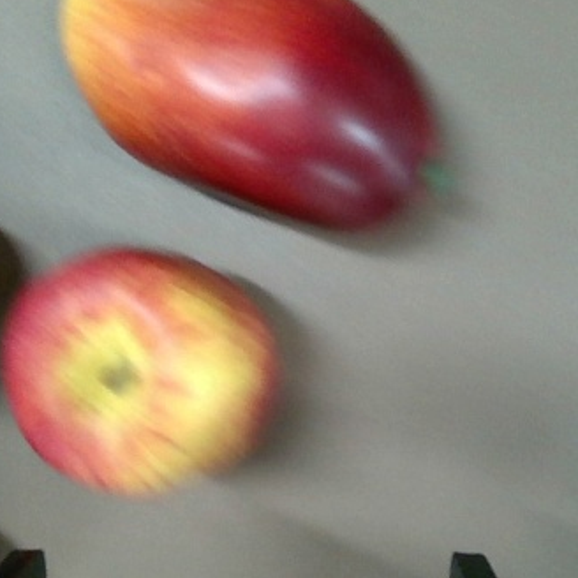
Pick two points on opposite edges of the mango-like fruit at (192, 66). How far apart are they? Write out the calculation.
True size ~ 11.3 cm
Edge pixels: (60, 27), (436, 138)
Size in pixels = sqrt((436 - 60)**2 + (138 - 27)**2) = 392 px
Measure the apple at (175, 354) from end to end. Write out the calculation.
True size ~ 7.3 cm
Edge pixels: (13, 408), (267, 324)
Size in pixels = sqrt((267 - 13)**2 + (408 - 324)**2) = 268 px
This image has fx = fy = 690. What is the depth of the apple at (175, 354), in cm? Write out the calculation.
Depth = focal length * true size / size in pixels = 690 * 7.3 / 268 = 18.8 cm
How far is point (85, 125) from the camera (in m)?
0.24
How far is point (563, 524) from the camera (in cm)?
22.2
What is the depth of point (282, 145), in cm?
17.7
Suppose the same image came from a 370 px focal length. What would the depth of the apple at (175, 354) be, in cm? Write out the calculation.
Depth = focal length * true size / size in pixels = 370 * 7.3 / 268 = 10.1 cm
